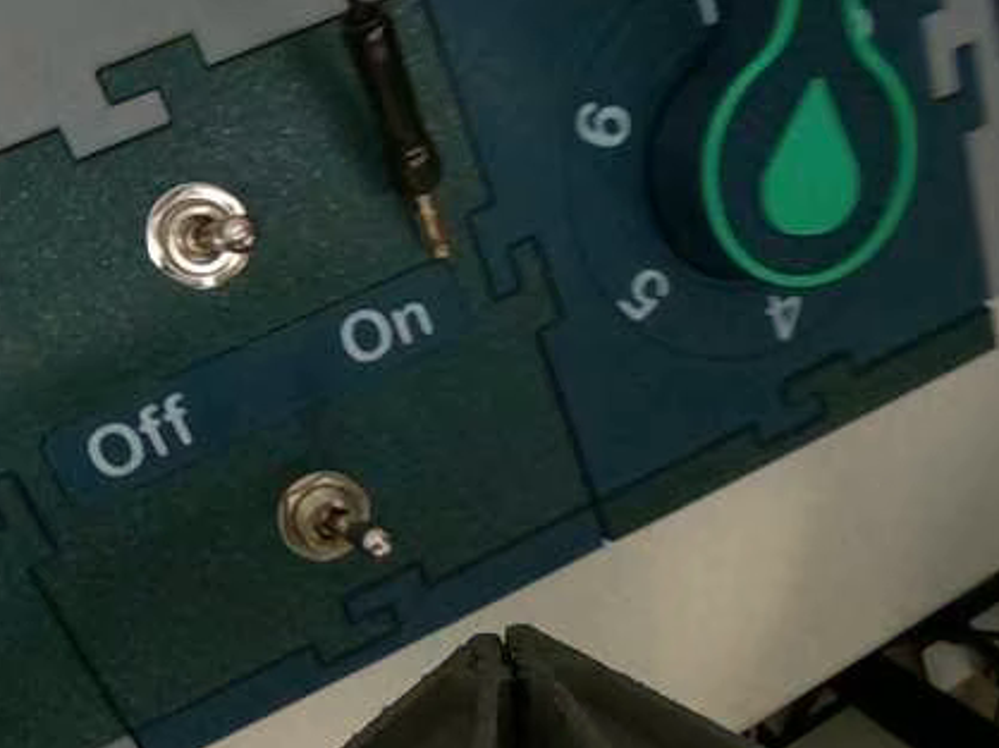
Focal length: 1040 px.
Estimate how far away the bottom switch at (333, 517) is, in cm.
19.0
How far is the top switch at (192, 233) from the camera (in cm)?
16.1
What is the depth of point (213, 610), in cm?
19.1
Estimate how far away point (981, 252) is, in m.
0.218
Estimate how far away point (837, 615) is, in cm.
35.3
